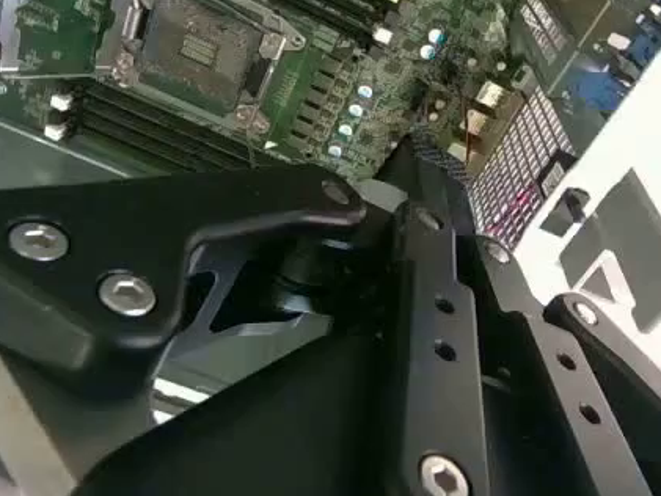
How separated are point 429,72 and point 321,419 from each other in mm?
292

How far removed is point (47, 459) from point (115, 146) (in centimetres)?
34.4

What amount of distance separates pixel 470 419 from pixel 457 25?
0.944 ft

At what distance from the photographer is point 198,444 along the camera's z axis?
6.7 centimetres

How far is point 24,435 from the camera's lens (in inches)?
2.82

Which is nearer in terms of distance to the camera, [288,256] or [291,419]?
[291,419]

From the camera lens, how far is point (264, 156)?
1.249 ft

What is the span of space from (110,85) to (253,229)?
0.992ft

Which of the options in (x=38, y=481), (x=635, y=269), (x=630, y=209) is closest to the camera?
(x=38, y=481)

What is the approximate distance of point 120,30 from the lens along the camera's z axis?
0.336m

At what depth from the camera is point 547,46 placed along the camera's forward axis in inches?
9.68

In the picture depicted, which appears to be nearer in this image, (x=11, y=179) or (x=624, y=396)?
(x=624, y=396)

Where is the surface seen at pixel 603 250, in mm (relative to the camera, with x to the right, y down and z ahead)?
(165, 2, 363)

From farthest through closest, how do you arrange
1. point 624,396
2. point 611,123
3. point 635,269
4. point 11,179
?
point 11,179
point 635,269
point 611,123
point 624,396

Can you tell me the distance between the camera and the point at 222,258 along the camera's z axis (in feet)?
0.319

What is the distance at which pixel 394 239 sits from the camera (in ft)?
0.376

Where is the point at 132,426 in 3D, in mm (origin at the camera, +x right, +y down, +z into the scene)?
(-22, 20, 74)

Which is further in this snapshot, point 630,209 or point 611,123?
point 630,209

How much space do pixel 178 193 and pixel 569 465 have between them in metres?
0.067

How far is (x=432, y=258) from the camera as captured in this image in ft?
0.350

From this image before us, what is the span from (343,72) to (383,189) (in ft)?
0.730

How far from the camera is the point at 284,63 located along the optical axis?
344 millimetres

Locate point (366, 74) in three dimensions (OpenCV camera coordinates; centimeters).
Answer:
(2.0, -9.7, 34.3)
